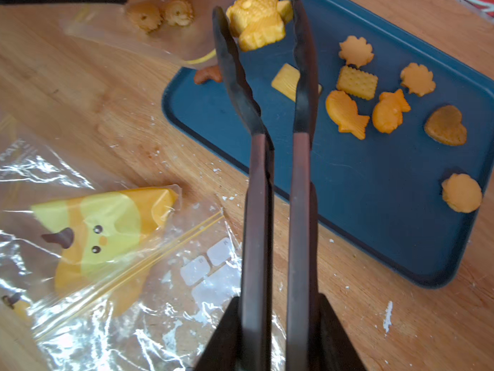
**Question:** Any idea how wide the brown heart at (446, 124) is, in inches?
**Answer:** approx. 1.9 inches

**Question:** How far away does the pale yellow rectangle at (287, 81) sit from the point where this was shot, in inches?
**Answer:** approx. 11.8 inches

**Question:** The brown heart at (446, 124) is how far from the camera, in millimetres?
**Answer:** approx. 292 millimetres

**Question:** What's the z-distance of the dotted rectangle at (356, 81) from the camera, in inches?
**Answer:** approx. 11.9 inches

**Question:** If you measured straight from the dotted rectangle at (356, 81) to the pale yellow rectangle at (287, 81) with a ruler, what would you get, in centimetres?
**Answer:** approx. 8.9 centimetres

